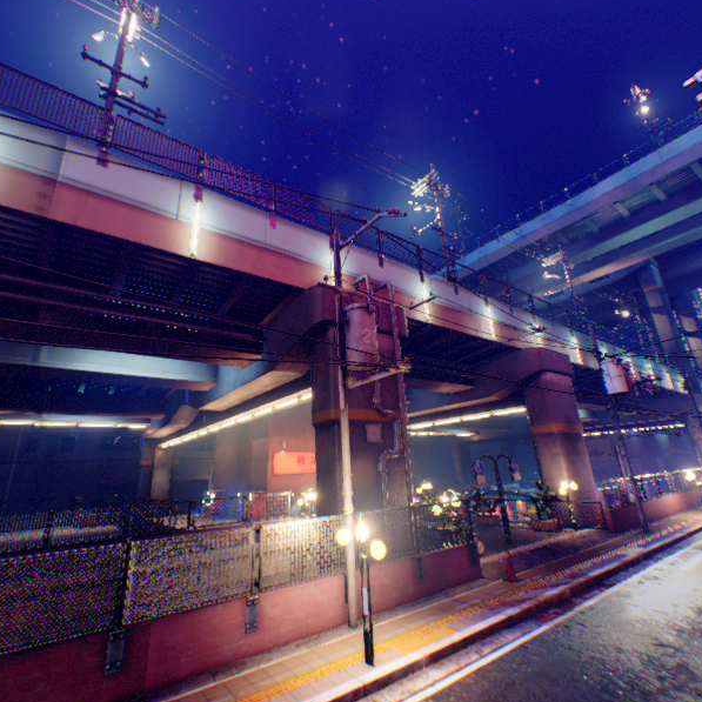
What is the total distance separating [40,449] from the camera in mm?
40840

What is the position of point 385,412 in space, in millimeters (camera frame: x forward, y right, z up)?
(12454, 1116, -1996)

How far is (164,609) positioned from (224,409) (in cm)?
1637

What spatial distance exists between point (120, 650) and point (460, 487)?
147ft

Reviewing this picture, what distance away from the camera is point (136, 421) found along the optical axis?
102 ft

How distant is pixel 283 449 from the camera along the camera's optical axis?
94.6ft

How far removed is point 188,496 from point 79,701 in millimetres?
48734

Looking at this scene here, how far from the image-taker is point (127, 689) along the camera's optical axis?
6002mm

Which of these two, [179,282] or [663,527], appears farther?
[663,527]

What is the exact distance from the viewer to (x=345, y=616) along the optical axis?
849 cm

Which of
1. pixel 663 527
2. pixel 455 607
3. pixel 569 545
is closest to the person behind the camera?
pixel 455 607

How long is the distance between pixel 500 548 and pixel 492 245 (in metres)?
35.6

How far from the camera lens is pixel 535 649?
7420mm

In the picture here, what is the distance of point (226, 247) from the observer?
11664 millimetres

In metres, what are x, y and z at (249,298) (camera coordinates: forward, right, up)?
(13.95, -3.78, 1.99)

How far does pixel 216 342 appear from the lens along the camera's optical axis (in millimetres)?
14251

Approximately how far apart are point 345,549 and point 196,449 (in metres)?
44.8

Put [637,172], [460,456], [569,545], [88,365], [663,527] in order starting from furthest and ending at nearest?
1. [460,456]
2. [637,172]
3. [663,527]
4. [88,365]
5. [569,545]

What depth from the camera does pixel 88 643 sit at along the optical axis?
5.87 m

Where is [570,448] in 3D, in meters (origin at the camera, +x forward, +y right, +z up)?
(20.17, 11.64, -5.14)

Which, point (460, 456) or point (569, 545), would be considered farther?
point (460, 456)

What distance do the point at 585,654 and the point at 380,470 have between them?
19.8 feet

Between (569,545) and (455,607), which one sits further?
(569,545)
